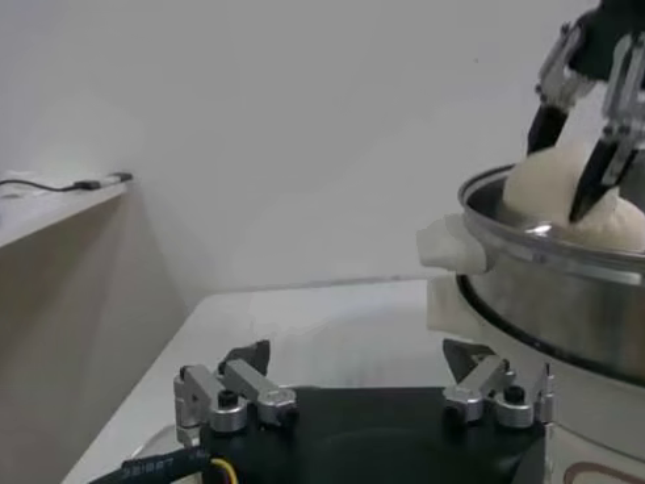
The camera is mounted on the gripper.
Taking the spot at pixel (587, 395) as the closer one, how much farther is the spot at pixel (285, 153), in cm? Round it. 42 centimetres.
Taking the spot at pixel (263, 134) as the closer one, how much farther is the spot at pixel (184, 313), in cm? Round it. 12 centimetres.
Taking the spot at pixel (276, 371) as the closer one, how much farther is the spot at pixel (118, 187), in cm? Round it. 15 centimetres.
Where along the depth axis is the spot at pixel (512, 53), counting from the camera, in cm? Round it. 58 centimetres.
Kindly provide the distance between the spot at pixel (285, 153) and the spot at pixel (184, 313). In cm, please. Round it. 34 centimetres.
